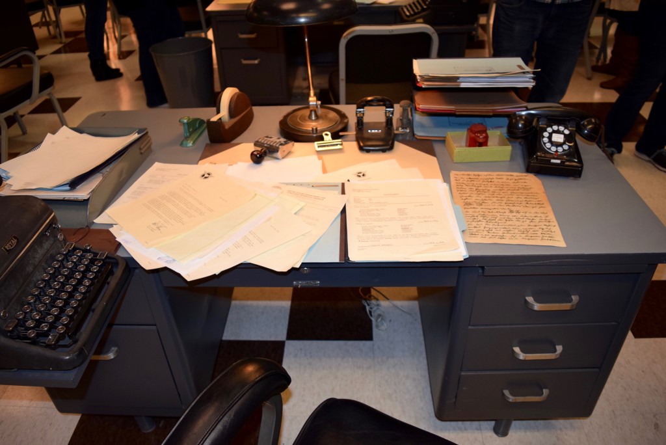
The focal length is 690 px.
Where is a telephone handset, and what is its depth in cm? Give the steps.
Location: (553, 138)
Opposite edges: (506, 132), (595, 141)
Size in the image = sqrt((595 - 506)**2 + (141 - 132)**2) = 89 px
True size ~ 20.9 cm
Distance from the camera = focal length * true size / size in the image = 690 * 20.9 / 89 = 162.0 cm
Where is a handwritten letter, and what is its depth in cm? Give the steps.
Location: (505, 209)
Opposite edges: (451, 184), (565, 244)
Size in the image = sqrt((565 - 451)**2 + (244 - 184)**2) = 129 px
True size ~ 28.1 cm
Distance from the camera = focal length * true size / size in the image = 690 * 28.1 / 129 = 150.3 cm
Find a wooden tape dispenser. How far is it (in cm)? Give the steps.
Location: (229, 116)
Opposite edges: (216, 142), (242, 92)
Size in the image = sqrt((242 - 216)**2 + (142 - 92)**2) = 56 px
True size ~ 14.4 cm
Distance from the camera = focal length * true size / size in the image = 690 * 14.4 / 56 = 177.4 cm
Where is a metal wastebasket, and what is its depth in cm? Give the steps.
Location: (185, 71)
Opposite edges: (175, 38), (196, 107)
Size in the image = sqrt((196 - 175)**2 + (107 - 38)**2) = 72 px
True size ~ 32.7 cm
Distance from the camera = focal length * true size / size in the image = 690 * 32.7 / 72 = 313.4 cm
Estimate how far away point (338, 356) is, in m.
2.025
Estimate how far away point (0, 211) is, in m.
1.285
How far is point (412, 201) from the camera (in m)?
1.517
